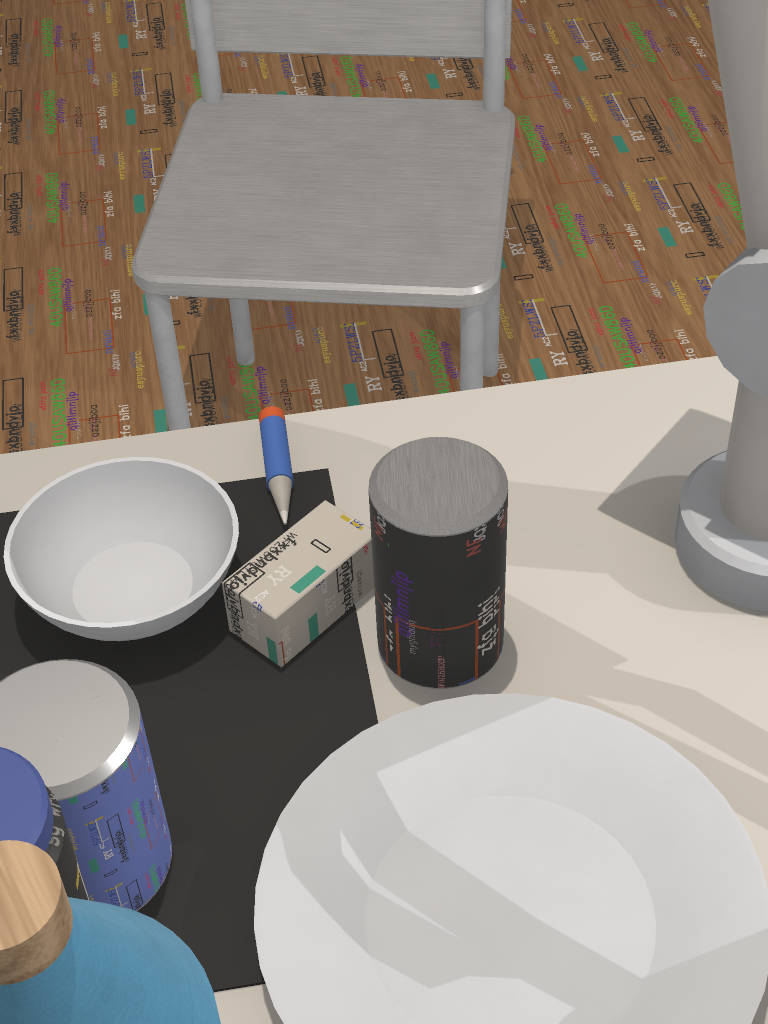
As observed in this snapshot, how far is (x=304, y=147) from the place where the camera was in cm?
201.7

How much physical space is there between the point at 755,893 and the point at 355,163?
145.1 cm

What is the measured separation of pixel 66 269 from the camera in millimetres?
2620

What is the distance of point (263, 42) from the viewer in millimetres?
2041

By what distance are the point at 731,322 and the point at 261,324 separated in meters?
1.823

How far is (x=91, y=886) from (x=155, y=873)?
37 mm

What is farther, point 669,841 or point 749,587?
point 749,587

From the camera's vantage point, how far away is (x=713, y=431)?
92.8 cm

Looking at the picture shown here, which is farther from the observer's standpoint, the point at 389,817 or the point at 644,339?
the point at 644,339

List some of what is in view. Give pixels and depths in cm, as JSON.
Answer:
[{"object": "can", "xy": [93, 772], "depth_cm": 63.6}, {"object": "plate", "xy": [510, 877], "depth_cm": 71.5}]

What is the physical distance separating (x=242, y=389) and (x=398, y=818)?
66.94 inches

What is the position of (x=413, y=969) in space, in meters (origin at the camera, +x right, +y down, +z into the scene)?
(0.013, 0.201, 0.685)

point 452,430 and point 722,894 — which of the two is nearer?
point 722,894

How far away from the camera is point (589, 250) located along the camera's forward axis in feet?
8.549

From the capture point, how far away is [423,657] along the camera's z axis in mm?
779

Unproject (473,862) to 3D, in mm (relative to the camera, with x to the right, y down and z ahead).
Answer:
(41, 162, 722)

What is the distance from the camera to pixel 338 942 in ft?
2.265

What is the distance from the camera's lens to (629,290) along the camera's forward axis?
8.290ft
